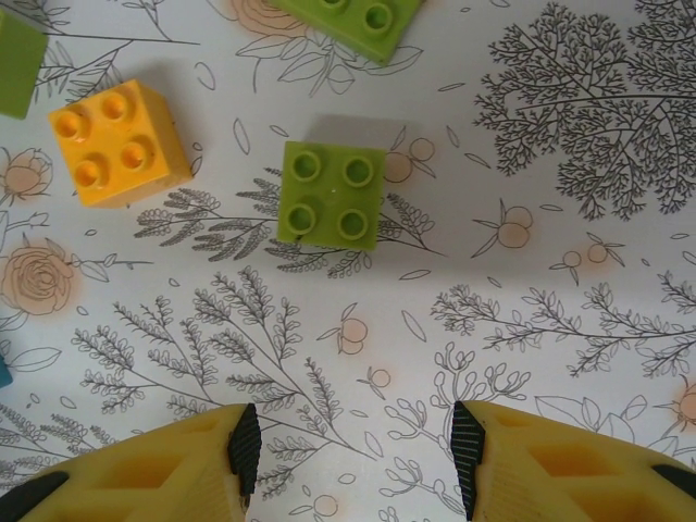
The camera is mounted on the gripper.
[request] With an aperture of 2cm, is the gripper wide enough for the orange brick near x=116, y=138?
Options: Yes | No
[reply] No
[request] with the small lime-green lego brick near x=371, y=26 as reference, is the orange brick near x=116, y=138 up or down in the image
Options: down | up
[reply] down
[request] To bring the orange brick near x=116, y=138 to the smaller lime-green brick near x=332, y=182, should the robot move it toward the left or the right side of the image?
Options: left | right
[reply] right
